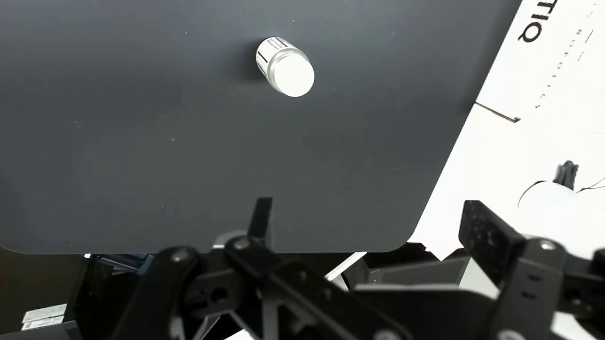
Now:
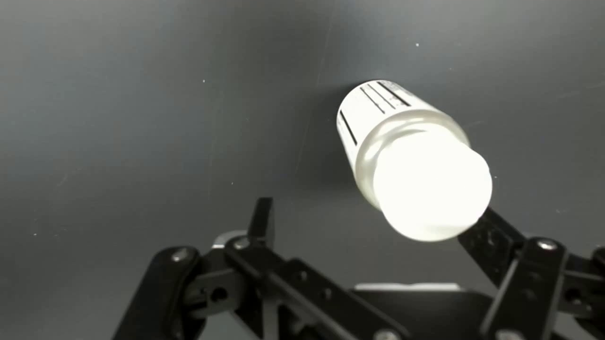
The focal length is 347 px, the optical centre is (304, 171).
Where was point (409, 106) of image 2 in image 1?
[287, 46]
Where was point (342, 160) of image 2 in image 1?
[259, 79]
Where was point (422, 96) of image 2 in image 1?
[297, 46]
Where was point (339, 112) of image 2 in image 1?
[257, 52]
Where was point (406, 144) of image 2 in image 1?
[285, 60]
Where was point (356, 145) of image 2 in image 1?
[267, 63]
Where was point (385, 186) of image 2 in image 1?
[278, 75]
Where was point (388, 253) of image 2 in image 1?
[284, 133]
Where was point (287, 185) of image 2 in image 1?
[230, 92]
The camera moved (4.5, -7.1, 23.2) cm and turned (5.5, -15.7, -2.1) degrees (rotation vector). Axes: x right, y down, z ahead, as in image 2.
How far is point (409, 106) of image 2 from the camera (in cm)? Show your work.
In image 1: (287, 46)
Lens distortion: small
Without the rotation = (287, 46) rotated by (-5.5, 15.7, 2.1) degrees = (387, 81)
Disparity in y = 81 − 106 = -25 px
Pixels from centre = 81 − 171 = -90 px
Depth = (focal length × move down − pixels from centre × move ahead) / disparity = (347 × (-7.1) − (-90) × 23.2) / (-25) = (-2463.7 − (-2088)) / (-25) = -375.7 / (-25) = 15.0 cm
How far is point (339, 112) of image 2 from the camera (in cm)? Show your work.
In image 1: (257, 52)
Lens distortion: small
Without the rotation = (257, 52) rotated by (-5.5, 15.7, 2.1) degrees = (356, 88)
Disparity in y = 88 − 112 = -24 px
Pixels from centre = 88 − 171 = -83 px
Depth = (focal length × move down − pixels from centre × move ahead) / disparity = (347 × (-7.1) − (-83) × 23.2) / (-24) = (-2463.7 − (-1925.6)) / (-24) = -538.1 / (-24) = 22.4 cm
